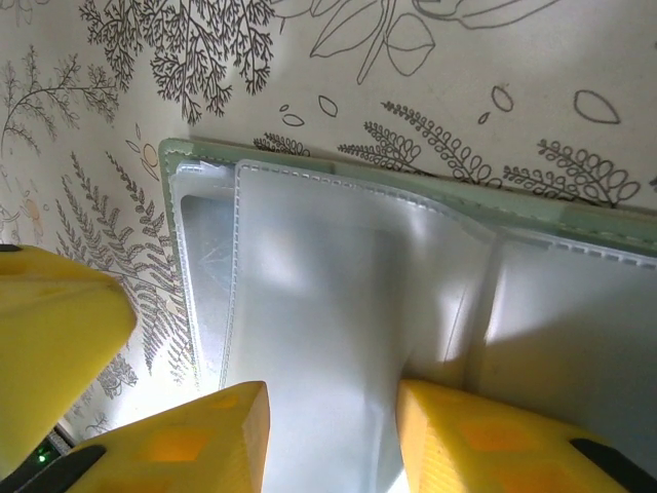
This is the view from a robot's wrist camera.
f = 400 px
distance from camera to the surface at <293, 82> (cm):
8.7
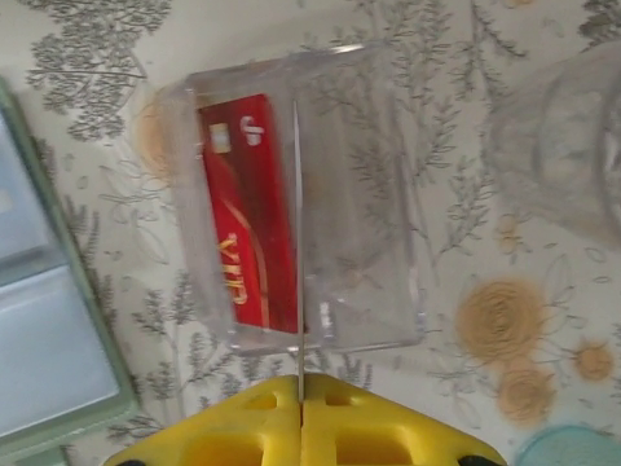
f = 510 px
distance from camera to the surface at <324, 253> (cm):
23.1
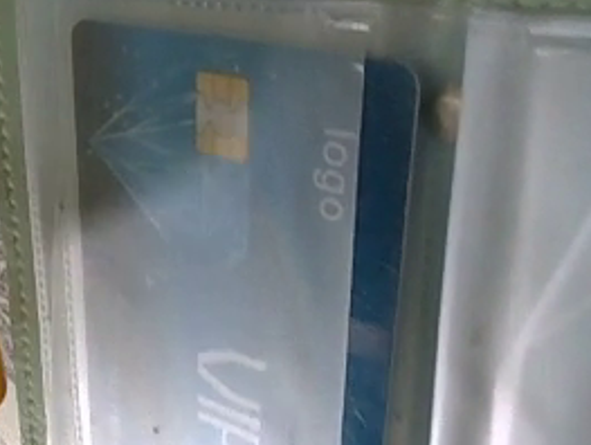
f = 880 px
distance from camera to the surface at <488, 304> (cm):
10.7
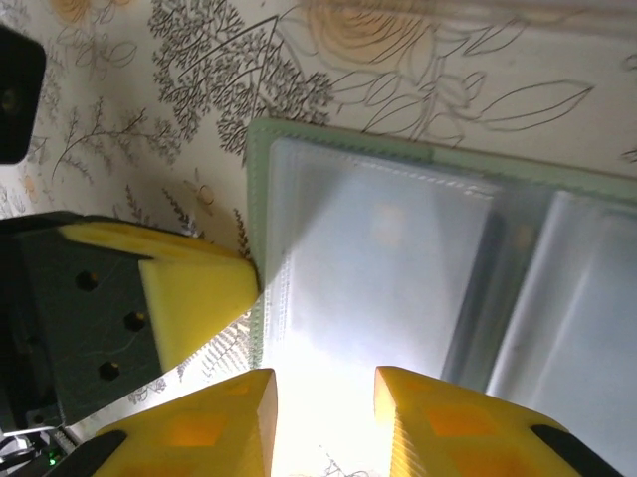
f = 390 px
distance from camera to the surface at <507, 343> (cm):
9.6
